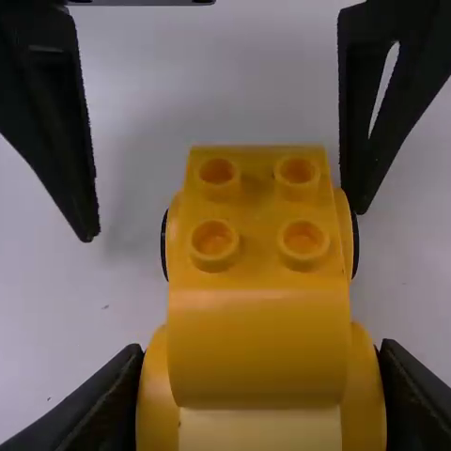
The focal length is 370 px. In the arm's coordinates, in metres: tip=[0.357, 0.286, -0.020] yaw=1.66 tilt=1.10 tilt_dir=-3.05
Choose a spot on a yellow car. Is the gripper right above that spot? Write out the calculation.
Yellow car: pixel (256, 329)
Spot straight below the gripper: (263, 364)
Offset right in the picture ~ 0.000 m
Offset up in the picture ~ -0.003 m
Picture right, in the arm's axes = (cos(yaw), sin(yaw)) = (cos(1.66), sin(1.66)) = (-0.089, 0.996)
Picture up, in the arm's axes = (-sin(yaw), cos(yaw)) = (-0.996, -0.089)
Move = offset right * picture right + offset up * picture up = 0.000 * (-0.089, 0.996) + (-0.003) * (-0.996, -0.089) = (0.003, 0.000) m
New position = tip + move = (0.357, 0.286) + (0.003, 0.000) = (0.360, 0.286) m
Length of the move = sqrt(0.003**2 + 0.000**2) = 0.003 m
Lined up (within 0.02 m)? 0.003 < 0.02, so yes
